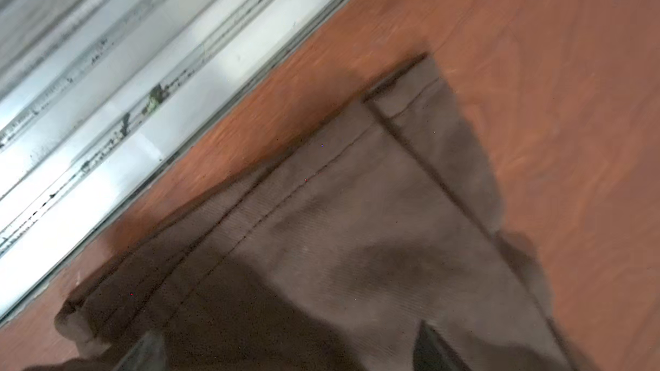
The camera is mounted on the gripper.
The gripper needs to line up with the aluminium rail near 95,137; what side-to-side move does that take?
[A] right 0.099 m [B] left 0.099 m
[B] left 0.099 m
How far must I push the gripper forward so the fingertips line up with the aluminium rail near 95,137?
[A] 0.033 m [B] 0.059 m [C] 0.108 m [D] 0.197 m
[C] 0.108 m
how far is the aluminium rail near 95,137 off the gripper line vertically in the hand cam
Answer in metres.
up 0.003 m
